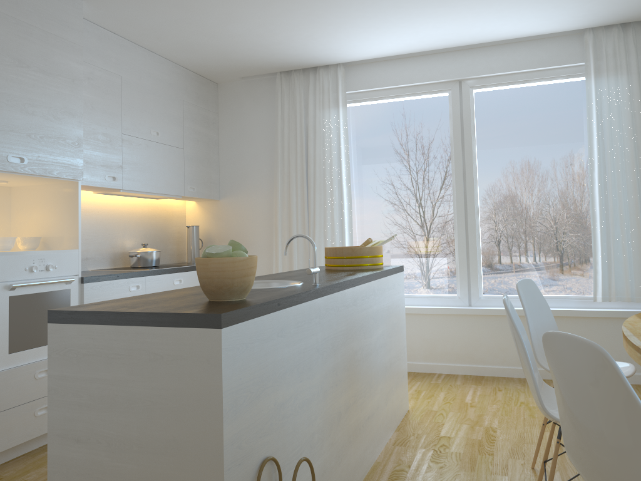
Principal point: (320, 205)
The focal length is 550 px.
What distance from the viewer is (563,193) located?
444 cm

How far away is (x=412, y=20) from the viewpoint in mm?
4023

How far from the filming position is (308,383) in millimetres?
2036

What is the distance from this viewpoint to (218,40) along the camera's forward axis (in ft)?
14.1

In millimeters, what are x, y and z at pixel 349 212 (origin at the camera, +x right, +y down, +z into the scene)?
(259, 63, 4923)

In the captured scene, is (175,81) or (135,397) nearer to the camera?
(135,397)

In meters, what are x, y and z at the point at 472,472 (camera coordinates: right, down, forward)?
(0.73, 1.29, 2.67)

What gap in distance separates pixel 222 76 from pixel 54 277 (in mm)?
2649

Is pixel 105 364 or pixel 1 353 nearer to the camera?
pixel 105 364

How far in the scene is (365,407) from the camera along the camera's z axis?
272cm

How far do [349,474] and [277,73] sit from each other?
3691 mm

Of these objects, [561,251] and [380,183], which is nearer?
[561,251]

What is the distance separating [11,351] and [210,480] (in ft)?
6.59

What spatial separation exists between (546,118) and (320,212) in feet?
6.69

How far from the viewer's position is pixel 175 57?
468 centimetres

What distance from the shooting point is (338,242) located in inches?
194

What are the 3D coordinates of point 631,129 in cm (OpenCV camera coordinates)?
(232, -56, 413)

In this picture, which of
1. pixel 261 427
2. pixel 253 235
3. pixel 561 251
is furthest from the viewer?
pixel 253 235

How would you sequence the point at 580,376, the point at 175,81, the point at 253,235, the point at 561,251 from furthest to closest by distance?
the point at 253,235 → the point at 175,81 → the point at 561,251 → the point at 580,376

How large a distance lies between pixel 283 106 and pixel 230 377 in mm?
3912

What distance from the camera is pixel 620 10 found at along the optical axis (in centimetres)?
395

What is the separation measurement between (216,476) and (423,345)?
3.44 m

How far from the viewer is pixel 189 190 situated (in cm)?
496
